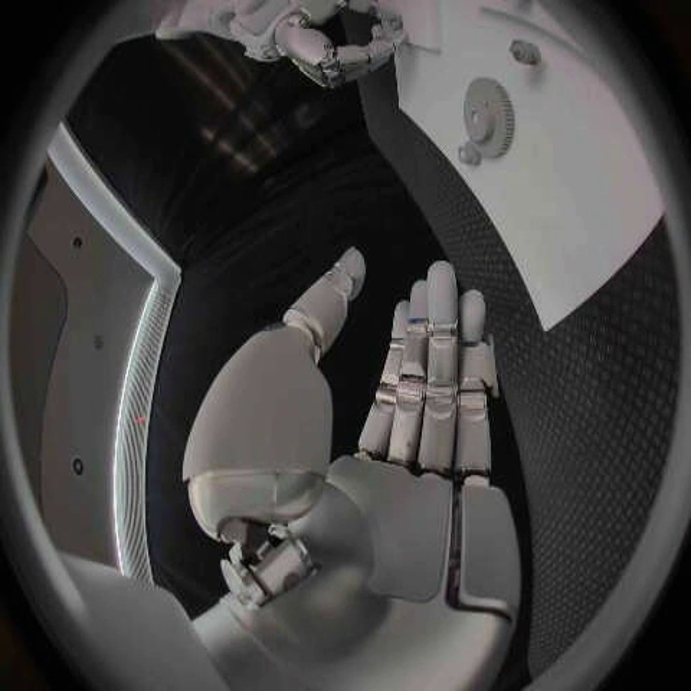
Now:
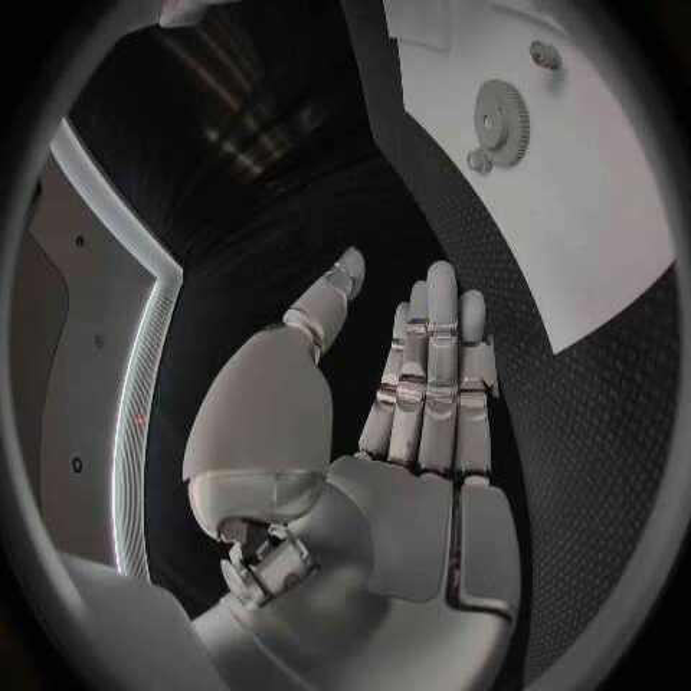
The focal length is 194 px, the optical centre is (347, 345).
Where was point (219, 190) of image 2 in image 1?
[216, 189]
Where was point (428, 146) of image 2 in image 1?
[421, 141]
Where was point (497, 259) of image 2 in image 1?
[490, 251]
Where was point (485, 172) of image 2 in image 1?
[475, 164]
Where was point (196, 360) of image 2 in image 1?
[196, 359]
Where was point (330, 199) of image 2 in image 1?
[327, 196]
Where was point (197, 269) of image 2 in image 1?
[196, 268]
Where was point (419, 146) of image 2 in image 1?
[413, 141]
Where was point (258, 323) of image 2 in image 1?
[257, 322]
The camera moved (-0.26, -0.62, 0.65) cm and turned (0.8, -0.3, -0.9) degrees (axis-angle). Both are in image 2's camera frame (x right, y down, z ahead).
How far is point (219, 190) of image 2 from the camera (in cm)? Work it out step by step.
Same point in image 1: (216, 189)
Lens distortion: too large to triangulate
Estimated depth: about 106.2 cm
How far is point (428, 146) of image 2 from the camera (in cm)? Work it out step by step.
Same point in image 1: (421, 141)
Lens distortion: too large to triangulate
Estimated depth: about 22.8 cm
